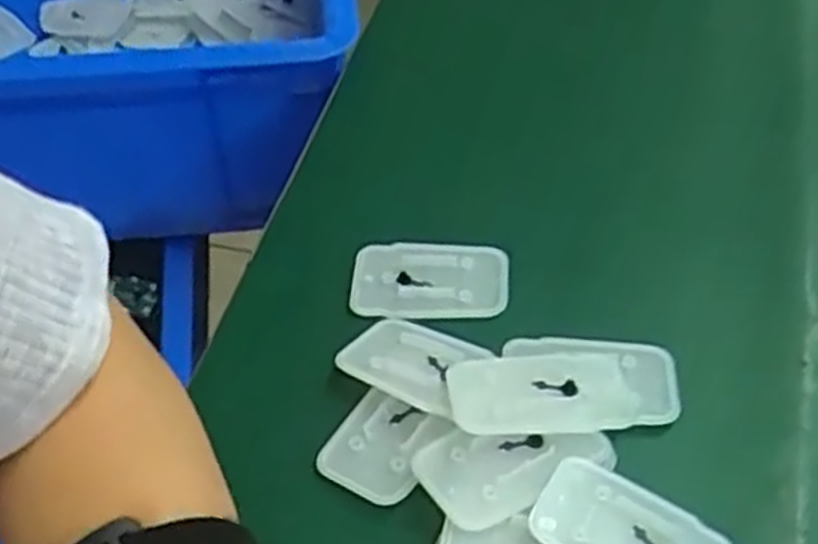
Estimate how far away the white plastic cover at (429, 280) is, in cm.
43.3
